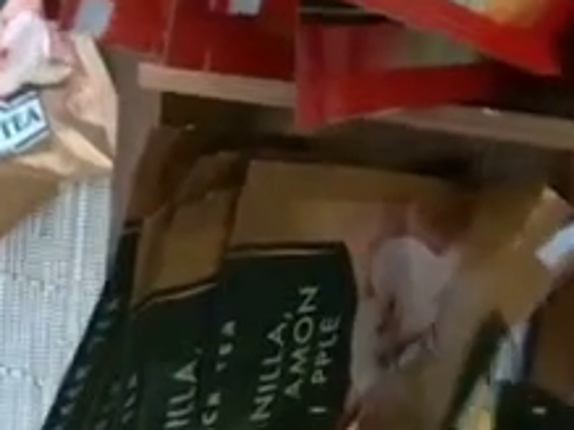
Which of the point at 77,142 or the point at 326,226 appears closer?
the point at 326,226

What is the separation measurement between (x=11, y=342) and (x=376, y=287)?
134 millimetres

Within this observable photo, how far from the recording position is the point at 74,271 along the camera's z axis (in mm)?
201

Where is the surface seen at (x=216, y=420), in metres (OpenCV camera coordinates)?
(-0.008, 0.023, 0.095)

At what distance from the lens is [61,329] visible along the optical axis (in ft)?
0.670

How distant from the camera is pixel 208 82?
0.342 feet

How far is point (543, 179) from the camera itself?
0.115 meters

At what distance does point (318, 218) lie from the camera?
10.4 cm

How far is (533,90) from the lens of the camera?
0.115m

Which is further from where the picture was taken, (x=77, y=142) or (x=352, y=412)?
(x=77, y=142)

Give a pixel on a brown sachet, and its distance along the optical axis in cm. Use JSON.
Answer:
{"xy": [399, 344], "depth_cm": 10.0}

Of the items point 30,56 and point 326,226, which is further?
point 30,56

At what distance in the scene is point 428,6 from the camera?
0.093 meters

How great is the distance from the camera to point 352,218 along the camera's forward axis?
0.105m

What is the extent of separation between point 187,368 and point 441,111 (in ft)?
0.146

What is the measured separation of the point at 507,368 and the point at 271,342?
0.029 metres

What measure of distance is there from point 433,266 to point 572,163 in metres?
0.026

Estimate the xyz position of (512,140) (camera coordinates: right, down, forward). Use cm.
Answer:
(3.0, -1.0, 11.1)
